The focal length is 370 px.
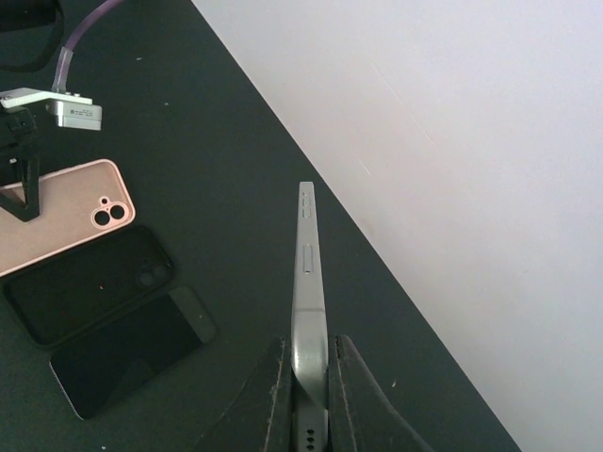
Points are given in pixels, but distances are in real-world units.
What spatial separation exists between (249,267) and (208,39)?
17.04 inches

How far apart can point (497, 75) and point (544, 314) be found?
1.047 ft

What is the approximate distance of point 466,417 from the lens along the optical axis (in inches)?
22.19

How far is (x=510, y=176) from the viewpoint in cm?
45.7

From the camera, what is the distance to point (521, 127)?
0.429m

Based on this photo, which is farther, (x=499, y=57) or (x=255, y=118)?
(x=255, y=118)

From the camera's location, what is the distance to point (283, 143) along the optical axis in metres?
0.623

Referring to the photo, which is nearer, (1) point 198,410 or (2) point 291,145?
(1) point 198,410

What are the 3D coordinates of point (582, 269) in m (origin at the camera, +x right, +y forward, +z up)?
(0.348, 0.445, -0.052)

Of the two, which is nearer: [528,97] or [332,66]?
[528,97]

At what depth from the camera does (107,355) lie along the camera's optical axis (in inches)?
13.58

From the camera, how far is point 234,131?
57.6cm

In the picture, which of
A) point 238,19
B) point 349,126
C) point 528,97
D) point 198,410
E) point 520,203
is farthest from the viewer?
point 238,19

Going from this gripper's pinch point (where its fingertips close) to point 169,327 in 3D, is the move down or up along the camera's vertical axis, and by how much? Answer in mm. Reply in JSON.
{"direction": "down", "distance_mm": 72}

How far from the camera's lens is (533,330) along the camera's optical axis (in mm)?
510

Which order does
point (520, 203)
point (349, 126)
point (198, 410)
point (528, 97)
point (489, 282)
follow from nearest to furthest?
1. point (198, 410)
2. point (528, 97)
3. point (520, 203)
4. point (489, 282)
5. point (349, 126)

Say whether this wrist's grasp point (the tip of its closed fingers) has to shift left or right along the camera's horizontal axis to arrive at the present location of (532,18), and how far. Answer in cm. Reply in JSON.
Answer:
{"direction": "right", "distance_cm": 24.6}

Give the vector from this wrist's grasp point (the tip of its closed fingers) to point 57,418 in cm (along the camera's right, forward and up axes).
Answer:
(-20.6, 21.3, -12.9)

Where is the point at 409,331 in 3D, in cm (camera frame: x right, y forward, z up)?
(17.6, 58.0, -16.5)

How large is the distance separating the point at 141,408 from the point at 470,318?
0.470m

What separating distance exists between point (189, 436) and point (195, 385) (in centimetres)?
4.6

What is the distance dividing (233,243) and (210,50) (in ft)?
1.216

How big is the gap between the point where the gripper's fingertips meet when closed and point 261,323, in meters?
0.368

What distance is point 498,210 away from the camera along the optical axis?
48.1cm

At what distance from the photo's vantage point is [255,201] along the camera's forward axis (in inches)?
21.00

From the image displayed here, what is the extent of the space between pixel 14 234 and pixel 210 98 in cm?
34.2

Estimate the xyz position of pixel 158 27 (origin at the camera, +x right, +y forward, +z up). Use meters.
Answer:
(-0.226, 0.595, 0.325)
